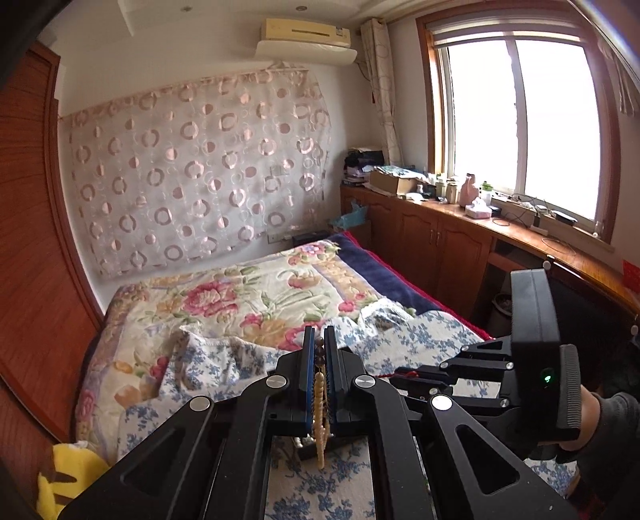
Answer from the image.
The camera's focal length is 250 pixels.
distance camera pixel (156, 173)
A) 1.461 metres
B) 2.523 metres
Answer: A
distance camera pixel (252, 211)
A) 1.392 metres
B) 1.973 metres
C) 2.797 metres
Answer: B
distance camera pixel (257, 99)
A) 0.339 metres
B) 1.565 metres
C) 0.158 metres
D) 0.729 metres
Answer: B
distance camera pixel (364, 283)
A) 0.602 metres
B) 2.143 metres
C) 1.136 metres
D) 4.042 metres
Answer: C
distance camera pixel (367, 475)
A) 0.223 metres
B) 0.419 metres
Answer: A
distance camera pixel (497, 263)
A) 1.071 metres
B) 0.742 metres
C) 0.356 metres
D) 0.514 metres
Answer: A
